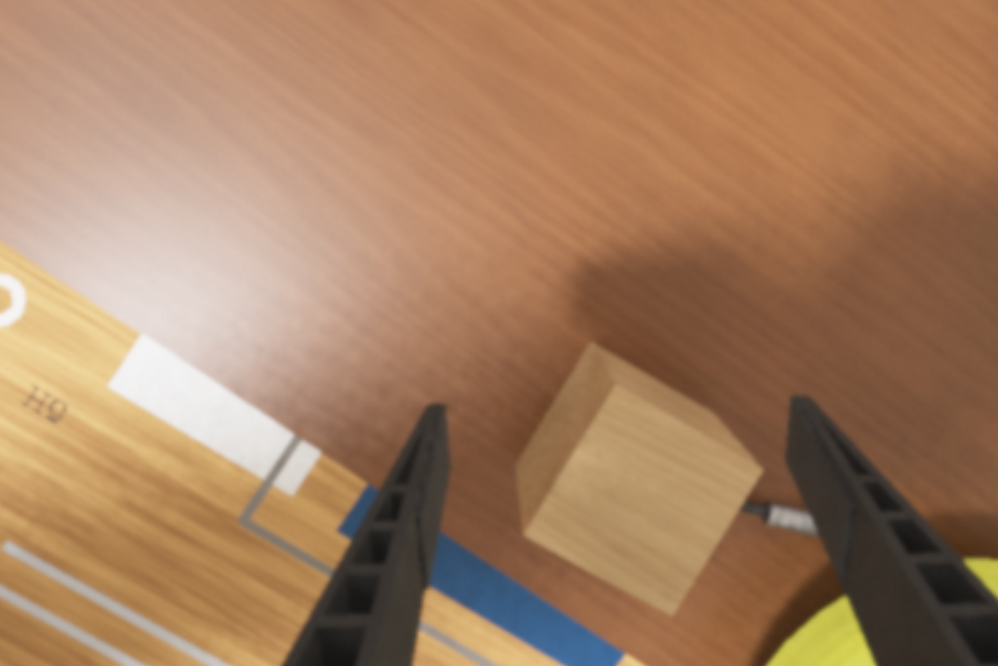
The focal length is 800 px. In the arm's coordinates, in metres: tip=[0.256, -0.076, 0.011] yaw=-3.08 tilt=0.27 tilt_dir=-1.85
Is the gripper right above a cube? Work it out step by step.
Cube: pixel (632, 481)
Going straight down, the gripper lands at: (573, 343)
Offset right in the image ≈ 0.009 m
Offset up in the image ≈ -0.025 m
Image right, in the arm's axes = (cos(yaw), sin(yaw)) = (cos(-3.08), sin(-3.08)) = (-0.998, -0.062)
Image up, in the arm's axes = (-sin(yaw), cos(yaw)) = (0.062, -0.998)
Move = offset right * image right + offset up * image up = 0.009 * (-0.998, -0.062) + (-0.025) * (0.062, -0.998) = (-0.011, 0.024) m
Goal = tip + move = (0.256, -0.076) + (-0.011, 0.024) = (0.245, -0.052) m
Distance to move = sqrt((-0.011)^2 + 0.024^2) = 0.026 m
Lined up (within 0.02 m)? 0.026 >= 0.02, so no
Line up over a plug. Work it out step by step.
Plug: pixel (781, 517)
Going straight down, the gripper lands at: (573, 343)
Offset right in the image ≈ 0.063 m
Offset up in the image ≈ -0.056 m
Image right, in the arm's axes = (cos(yaw), sin(yaw)) = (cos(-3.08), sin(-3.08)) = (-0.998, -0.062)
Image up, in the arm's axes = (-sin(yaw), cos(yaw)) = (0.062, -0.998)
Move = offset right * image right + offset up * image up = 0.063 * (-0.998, -0.062) + (-0.056) * (0.062, -0.998) = (-0.066, 0.052) m
Goal = tip + move = (0.256, -0.076) + (-0.066, 0.052) = (0.190, -0.024) m
Distance to move = sqrt((-0.066)^2 + 0.052^2) = 0.084 m
Lined up before the move (within 0.02 m)? 0.084 >= 0.02, so no
